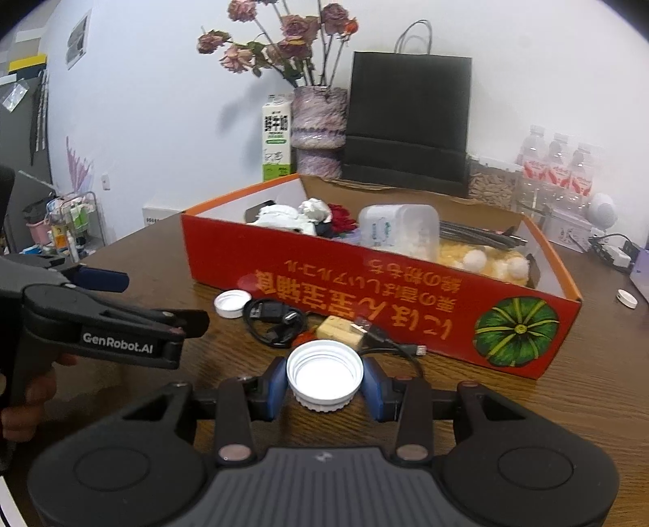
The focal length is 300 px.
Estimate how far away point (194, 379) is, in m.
0.184
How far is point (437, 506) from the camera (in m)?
0.039
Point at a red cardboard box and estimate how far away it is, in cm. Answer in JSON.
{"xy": [325, 280], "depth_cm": 21.6}
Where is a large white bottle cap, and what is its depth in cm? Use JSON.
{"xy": [325, 371], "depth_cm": 14.2}
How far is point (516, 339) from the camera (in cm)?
17.3
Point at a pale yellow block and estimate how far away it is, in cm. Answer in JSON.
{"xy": [339, 330], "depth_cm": 21.4}
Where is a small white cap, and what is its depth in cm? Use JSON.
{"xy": [232, 304], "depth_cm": 24.4}
